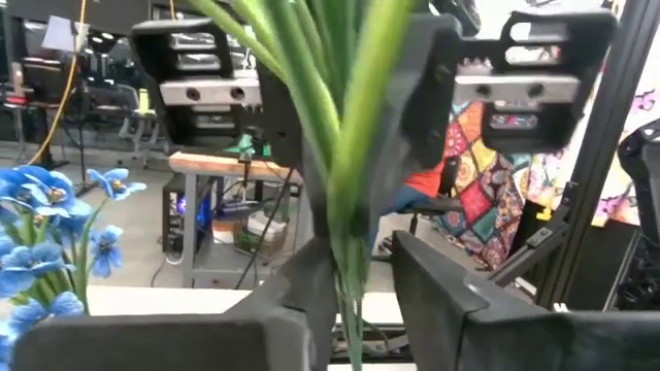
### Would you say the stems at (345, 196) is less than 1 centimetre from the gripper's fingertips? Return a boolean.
False

